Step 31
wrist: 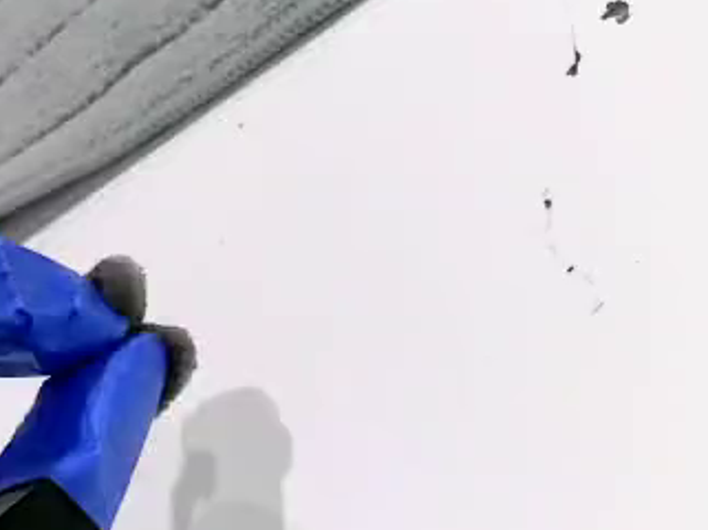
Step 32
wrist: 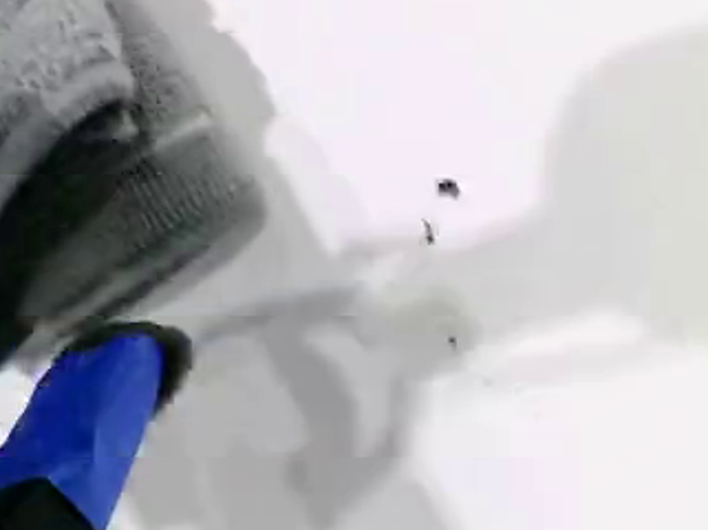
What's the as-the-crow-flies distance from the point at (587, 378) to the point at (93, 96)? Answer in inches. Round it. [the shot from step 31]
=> 5in
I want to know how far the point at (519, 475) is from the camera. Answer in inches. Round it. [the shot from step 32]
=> 7in
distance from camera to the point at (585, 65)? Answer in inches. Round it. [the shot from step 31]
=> 6in
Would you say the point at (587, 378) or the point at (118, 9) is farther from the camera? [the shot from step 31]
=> the point at (118, 9)
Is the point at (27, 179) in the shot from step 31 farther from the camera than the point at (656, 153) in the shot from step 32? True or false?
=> true
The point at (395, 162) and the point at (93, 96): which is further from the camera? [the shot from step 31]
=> the point at (93, 96)
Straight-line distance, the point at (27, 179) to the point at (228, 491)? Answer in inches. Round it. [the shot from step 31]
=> 3in
